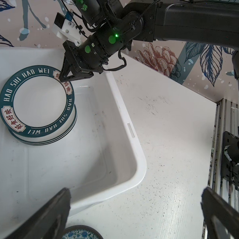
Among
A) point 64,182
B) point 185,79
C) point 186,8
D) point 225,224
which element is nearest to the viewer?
point 225,224

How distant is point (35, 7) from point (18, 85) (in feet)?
0.850

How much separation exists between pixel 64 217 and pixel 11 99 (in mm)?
372

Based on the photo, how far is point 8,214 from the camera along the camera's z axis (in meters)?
0.335

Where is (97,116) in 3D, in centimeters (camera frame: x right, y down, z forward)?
(-7.3, -1.1, 49.2)

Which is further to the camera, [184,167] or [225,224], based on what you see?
[184,167]

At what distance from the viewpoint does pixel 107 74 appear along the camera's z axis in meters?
0.400

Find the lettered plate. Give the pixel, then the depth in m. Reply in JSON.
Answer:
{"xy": [36, 100], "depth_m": 0.380}

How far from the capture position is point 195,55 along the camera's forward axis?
0.583 meters

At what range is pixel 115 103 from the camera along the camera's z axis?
35.5cm

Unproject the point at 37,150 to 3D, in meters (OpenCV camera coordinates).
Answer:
(-0.225, 0.081, 0.410)

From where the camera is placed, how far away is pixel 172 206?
36.9 cm

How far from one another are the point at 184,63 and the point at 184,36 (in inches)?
19.03

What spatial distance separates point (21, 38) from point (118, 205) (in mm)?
553

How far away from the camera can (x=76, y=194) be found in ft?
1.194

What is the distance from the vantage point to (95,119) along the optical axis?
0.485 m

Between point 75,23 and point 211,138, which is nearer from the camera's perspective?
point 75,23

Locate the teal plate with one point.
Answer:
[79,233]

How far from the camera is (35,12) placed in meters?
0.457
